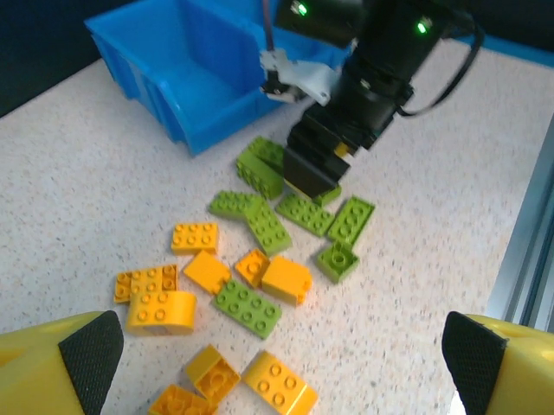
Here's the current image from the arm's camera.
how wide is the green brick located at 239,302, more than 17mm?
yes
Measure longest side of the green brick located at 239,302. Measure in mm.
~65mm
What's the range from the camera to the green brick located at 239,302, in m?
~0.335m
